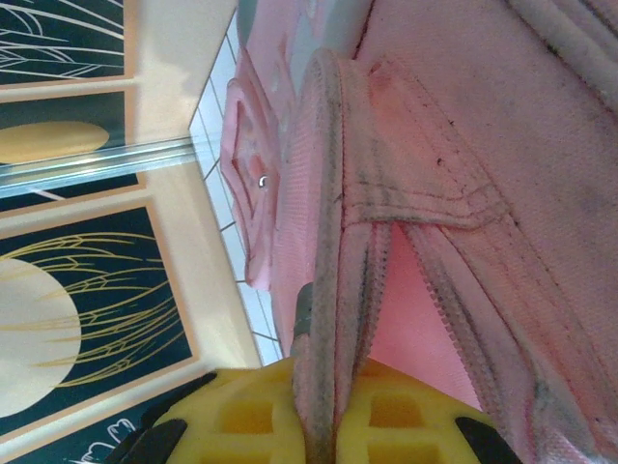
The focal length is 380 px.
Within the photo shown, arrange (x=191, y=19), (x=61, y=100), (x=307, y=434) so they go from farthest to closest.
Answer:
(x=61, y=100) > (x=191, y=19) > (x=307, y=434)

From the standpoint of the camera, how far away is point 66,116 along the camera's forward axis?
0.524 m

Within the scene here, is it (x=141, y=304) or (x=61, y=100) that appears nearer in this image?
(x=61, y=100)

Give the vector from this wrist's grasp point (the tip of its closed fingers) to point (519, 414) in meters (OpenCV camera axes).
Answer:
(0.051, 0.010, 0.001)

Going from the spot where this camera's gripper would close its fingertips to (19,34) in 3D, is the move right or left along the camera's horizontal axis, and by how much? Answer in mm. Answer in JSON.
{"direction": "left", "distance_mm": 268}

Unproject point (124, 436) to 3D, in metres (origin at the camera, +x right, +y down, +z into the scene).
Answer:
(-0.331, 0.359, 0.678)

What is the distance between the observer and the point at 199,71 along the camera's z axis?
0.513m

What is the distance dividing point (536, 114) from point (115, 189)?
0.745 metres

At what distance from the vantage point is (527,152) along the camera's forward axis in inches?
4.64

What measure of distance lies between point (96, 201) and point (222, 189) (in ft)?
0.852

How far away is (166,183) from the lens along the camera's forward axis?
75.9 cm

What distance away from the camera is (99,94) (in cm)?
49.3

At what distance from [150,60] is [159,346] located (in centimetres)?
50.5

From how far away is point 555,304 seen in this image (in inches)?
4.33

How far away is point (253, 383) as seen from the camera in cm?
7.6

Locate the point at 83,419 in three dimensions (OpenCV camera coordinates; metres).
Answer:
(-0.391, 0.317, 0.656)

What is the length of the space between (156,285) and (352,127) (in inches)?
28.12

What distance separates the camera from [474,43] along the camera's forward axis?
0.128m

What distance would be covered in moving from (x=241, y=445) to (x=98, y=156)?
748 millimetres

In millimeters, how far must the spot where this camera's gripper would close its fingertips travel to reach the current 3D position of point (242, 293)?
637

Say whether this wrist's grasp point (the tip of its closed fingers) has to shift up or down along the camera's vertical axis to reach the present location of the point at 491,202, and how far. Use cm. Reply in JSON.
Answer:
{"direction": "up", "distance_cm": 4.5}

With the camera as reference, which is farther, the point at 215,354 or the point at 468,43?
the point at 215,354

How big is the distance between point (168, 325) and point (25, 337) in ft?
0.748

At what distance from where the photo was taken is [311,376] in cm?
6.8

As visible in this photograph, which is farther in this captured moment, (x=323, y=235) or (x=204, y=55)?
(x=204, y=55)

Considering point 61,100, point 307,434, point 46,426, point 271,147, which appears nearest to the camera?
point 307,434

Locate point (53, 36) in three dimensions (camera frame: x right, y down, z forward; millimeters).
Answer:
(-246, -192, 364)
